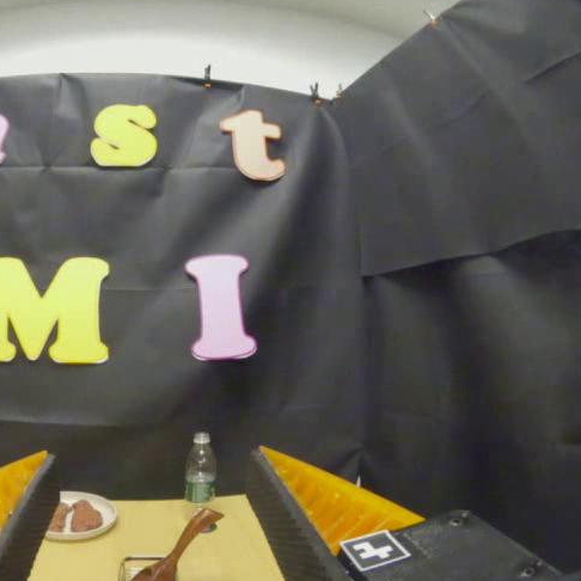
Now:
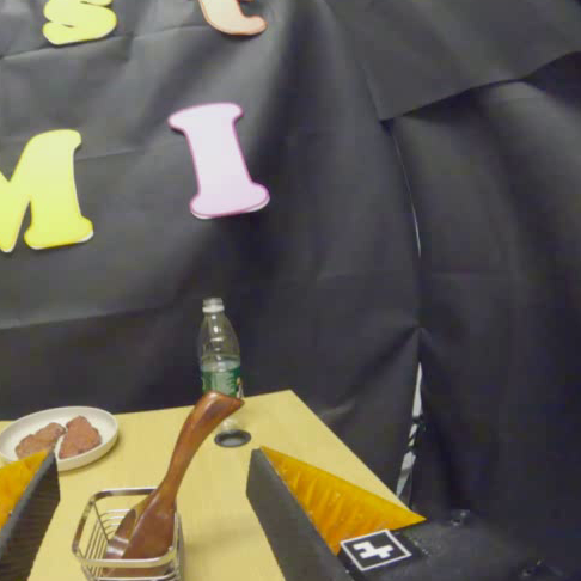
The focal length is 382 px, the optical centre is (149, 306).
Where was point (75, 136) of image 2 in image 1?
[104, 267]
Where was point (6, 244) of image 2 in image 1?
[32, 353]
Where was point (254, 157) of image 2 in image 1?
[250, 308]
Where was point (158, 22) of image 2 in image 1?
[192, 155]
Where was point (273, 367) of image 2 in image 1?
[238, 477]
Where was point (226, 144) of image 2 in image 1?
[230, 295]
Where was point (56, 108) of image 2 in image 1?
[91, 234]
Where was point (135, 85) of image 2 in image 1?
[162, 223]
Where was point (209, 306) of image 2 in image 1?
[199, 438]
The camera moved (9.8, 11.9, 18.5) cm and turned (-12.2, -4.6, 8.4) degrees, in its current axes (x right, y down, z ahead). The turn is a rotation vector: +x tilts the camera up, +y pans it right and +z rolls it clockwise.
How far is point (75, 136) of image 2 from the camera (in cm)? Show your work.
Same point in image 1: (104, 267)
Lens distortion: too large to triangulate
Estimated depth: about 77.9 cm
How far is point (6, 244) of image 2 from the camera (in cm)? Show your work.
Same point in image 1: (32, 353)
Lens distortion: too large to triangulate
Estimated depth: about 78.5 cm
